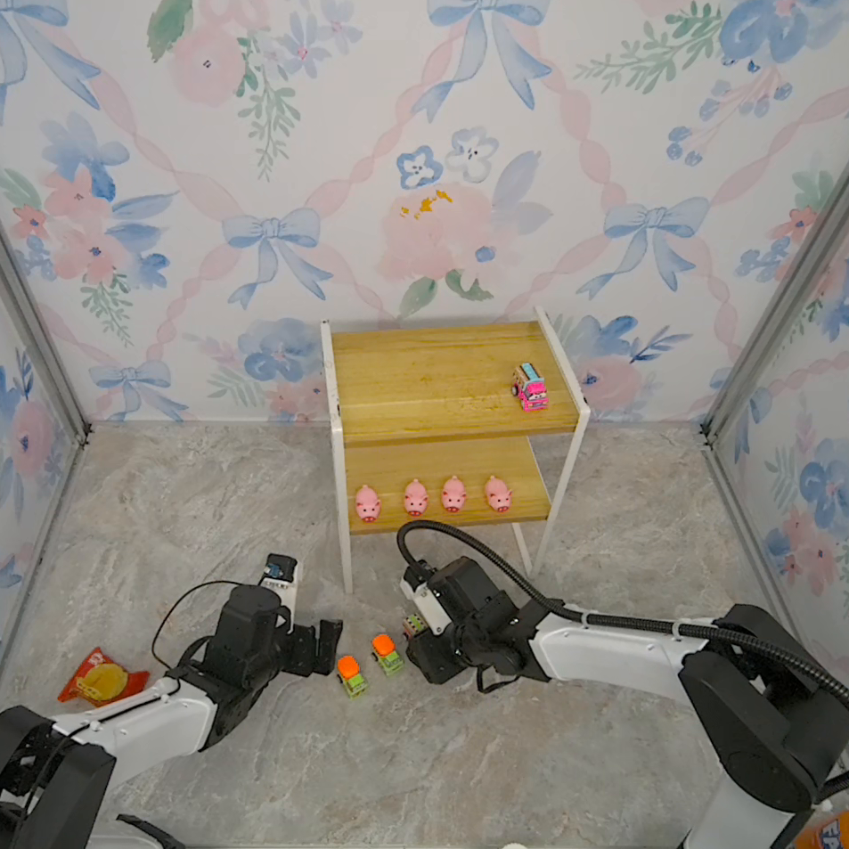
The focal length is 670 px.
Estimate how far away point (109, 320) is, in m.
1.091
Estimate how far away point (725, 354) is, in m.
1.133
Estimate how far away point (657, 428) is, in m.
1.225
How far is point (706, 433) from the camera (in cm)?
124.5
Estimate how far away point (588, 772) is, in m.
0.848
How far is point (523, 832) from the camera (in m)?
0.806
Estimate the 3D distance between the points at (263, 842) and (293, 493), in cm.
53.7
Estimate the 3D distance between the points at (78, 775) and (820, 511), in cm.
103.9
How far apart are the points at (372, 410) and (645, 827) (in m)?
0.603
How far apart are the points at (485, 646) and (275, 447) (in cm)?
61.3
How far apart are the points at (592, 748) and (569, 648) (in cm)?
32.2
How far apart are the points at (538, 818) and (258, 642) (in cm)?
41.7
